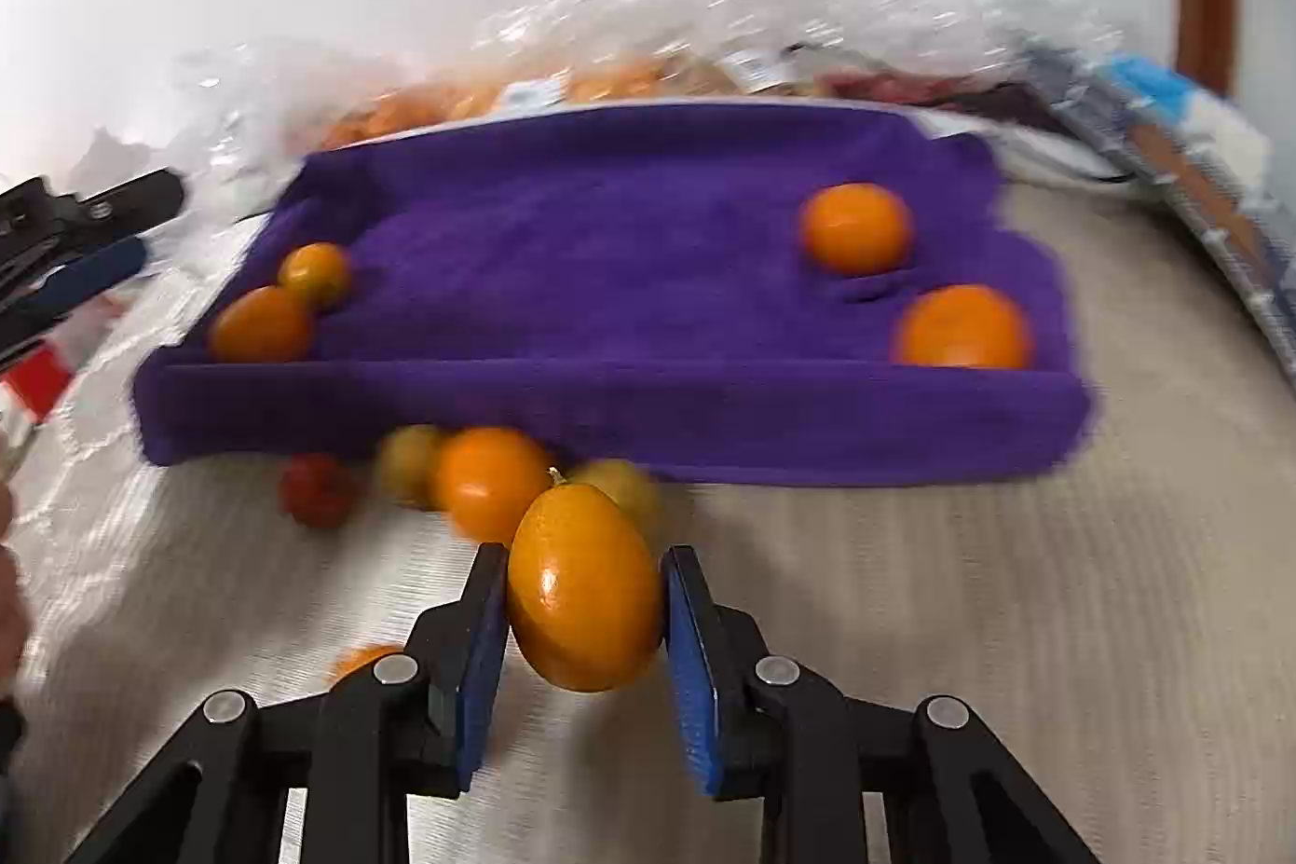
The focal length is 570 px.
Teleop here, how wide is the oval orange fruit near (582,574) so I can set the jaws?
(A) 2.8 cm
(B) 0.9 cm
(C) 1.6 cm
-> (A)
